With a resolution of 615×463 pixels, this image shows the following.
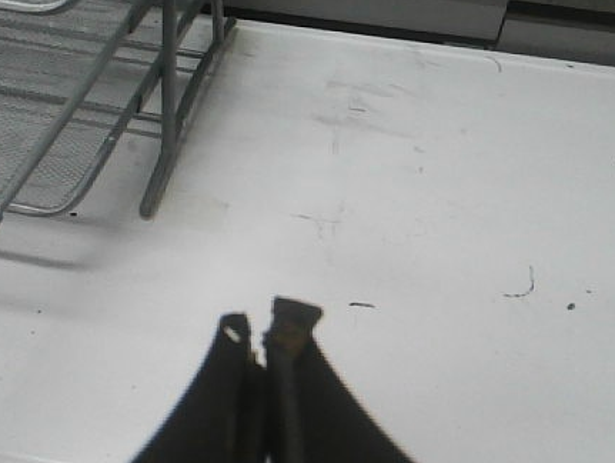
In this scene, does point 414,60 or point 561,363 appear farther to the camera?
point 414,60

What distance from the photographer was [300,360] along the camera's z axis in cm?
9.5

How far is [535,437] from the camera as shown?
38.4 cm

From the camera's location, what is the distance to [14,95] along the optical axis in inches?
20.99

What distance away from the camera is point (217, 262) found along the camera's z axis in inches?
17.57

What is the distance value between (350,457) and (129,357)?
0.333 meters

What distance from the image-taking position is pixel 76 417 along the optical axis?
1.180ft

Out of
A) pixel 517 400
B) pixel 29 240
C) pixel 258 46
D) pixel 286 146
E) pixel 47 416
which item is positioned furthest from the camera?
pixel 258 46

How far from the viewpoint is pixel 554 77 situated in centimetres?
65.0

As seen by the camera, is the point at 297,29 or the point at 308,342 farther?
the point at 297,29

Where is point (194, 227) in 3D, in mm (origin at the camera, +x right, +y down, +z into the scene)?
(-75, -2, 466)

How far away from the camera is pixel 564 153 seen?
56.8cm

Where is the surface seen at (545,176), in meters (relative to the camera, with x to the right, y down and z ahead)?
(0.178, -0.042, 0.545)

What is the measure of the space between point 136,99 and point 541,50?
412 mm

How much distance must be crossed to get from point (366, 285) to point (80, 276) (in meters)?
0.176

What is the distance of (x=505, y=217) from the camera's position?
1.662ft

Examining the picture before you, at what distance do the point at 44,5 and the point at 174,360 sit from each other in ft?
0.662

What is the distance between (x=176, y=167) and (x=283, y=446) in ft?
1.445

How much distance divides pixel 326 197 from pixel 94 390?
0.210 meters

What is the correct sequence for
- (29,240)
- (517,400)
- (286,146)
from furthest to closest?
(286,146) → (29,240) → (517,400)

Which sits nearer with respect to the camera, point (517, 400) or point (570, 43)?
point (517, 400)

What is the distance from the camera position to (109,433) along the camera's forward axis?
0.356 meters

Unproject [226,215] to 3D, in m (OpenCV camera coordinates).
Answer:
(-0.056, -0.011, 0.478)
